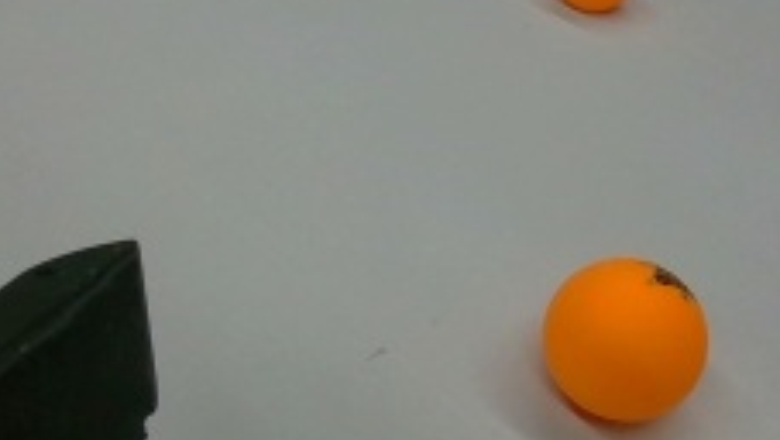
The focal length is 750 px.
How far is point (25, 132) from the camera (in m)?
0.245
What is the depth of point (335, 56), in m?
0.305
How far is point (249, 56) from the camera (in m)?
0.297
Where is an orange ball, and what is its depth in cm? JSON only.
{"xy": [623, 331], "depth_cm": 16.9}
